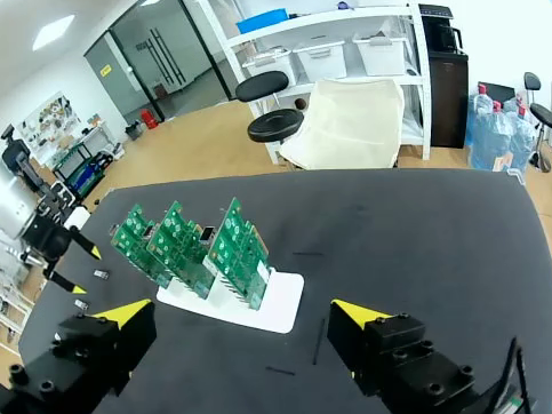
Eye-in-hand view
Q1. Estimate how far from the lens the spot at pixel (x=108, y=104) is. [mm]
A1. roughly 3563 mm

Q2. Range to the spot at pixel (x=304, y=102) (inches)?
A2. roughly 54.1 in

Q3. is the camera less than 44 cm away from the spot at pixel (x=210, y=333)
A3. yes

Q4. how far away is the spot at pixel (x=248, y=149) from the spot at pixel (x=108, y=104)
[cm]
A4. roughly 363.3 cm

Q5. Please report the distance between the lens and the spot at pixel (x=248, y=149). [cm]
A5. roughly 213.7 cm

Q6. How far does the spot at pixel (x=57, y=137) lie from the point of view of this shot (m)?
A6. roughly 2.643 m

